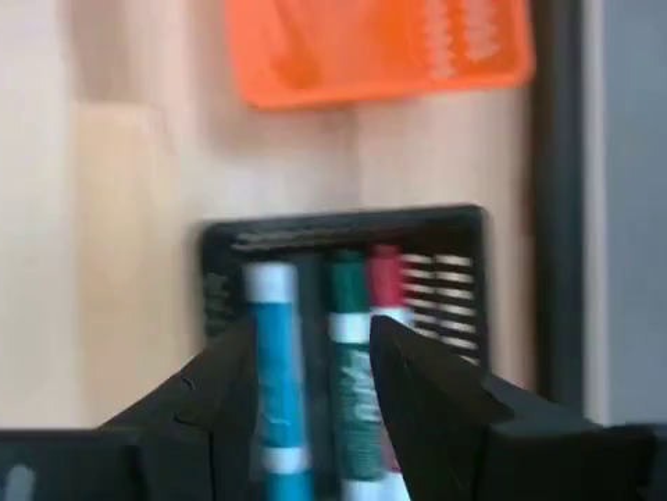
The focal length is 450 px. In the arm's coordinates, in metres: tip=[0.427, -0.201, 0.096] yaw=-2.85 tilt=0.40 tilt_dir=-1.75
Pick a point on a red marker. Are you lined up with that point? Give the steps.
Red marker: pixel (385, 263)
Where the gripper would land: (257, 294)
Offset right in the picture ≈ 0.059 m
Offset up in the picture ≈ 0.013 m
Picture right, in the arm's axes = (cos(yaw), sin(yaw)) = (cos(-2.85), sin(-2.85)) = (-0.958, -0.287)
Picture up, in the arm's axes = (-sin(yaw), cos(yaw)) = (0.287, -0.958)
Move = offset right × picture right + offset up × picture up = 0.059 × (-0.958, -0.287) + 0.013 × (0.287, -0.958) = (-0.053, -0.029) m
New position = tip + move = (0.427, -0.201) + (-0.053, -0.029) = (0.374, -0.230) m
Distance to move = √((-0.053)² + (-0.029)²) = 0.060 m
Lined up (within 0.02 m)? 0.060 ≥ 0.02, so no
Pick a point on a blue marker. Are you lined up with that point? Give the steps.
Blue marker: pixel (271, 277)
Where the gripper would land: (257, 294)
Offset right in the picture ≈ 0.006 m
Offset up in the picture ≈ 0.007 m
Picture right, in the arm's axes = (cos(yaw), sin(yaw)) = (cos(-2.85), sin(-2.85)) = (-0.958, -0.287)
Picture up, in the arm's axes = (-sin(yaw), cos(yaw)) = (0.287, -0.958)
Move = offset right × picture right + offset up × picture up = 0.006 × (-0.958, -0.287) + 0.007 × (0.287, -0.958) = (-0.004, -0.008) m
New position = tip + move = (0.427, -0.201) + (-0.004, -0.008) = (0.423, -0.209) m
Distance to move = √((-0.004)² + (-0.008)²) = 0.009 m
Lined up (within 0.02 m)? 0.009 < 0.02, so yes
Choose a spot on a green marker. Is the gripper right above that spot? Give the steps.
Green marker: pixel (357, 412)
Where the gripper would land: (257, 294)
Offset right in the picture ≈ 0.048 m
Offset up in the picture ≈ -0.054 m
Picture right, in the arm's axes = (cos(yaw), sin(yaw)) = (cos(-2.85), sin(-2.85)) = (-0.958, -0.287)
Picture up, in the arm's axes = (-sin(yaw), cos(yaw)) = (0.287, -0.958)
Move = offset right × picture right + offset up × picture up = 0.048 × (-0.958, -0.287) + (-0.054) × (0.287, -0.958) = (-0.061, 0.038) m
New position = tip + move = (0.427, -0.201) + (-0.061, 0.038) = (0.366, -0.163) m
Distance to move = √((-0.061)² + 0.038²) = 0.072 m
Lined up (within 0.02 m)? 0.072 ≥ 0.02, so no
